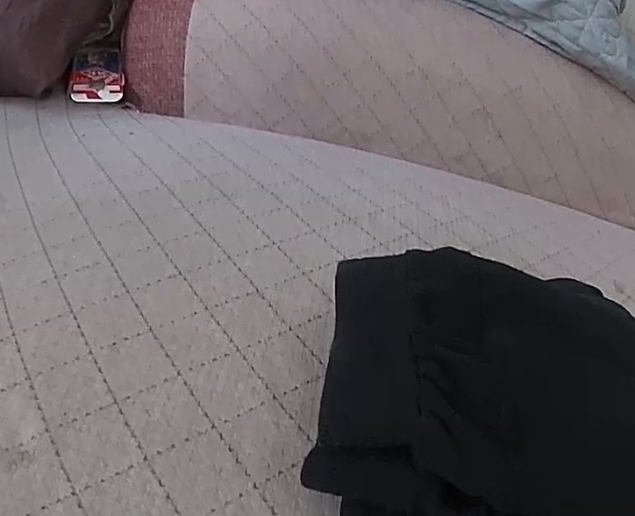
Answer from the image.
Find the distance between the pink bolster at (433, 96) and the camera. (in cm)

That's 54.7 centimeters.

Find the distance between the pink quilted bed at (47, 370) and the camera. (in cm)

That's 23.5 centimeters.

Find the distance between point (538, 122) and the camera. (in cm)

That's 53.9 centimeters.

